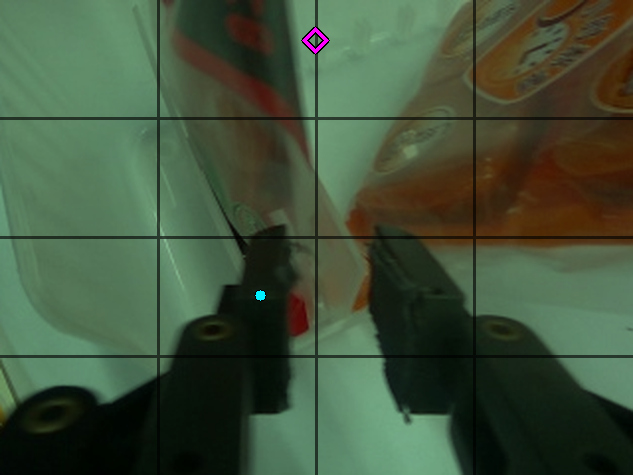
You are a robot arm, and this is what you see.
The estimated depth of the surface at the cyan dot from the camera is 7.9 centimetres.
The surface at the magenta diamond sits 21.1 centimetres from the camera.
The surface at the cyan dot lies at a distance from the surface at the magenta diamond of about 17.1 centimetres.
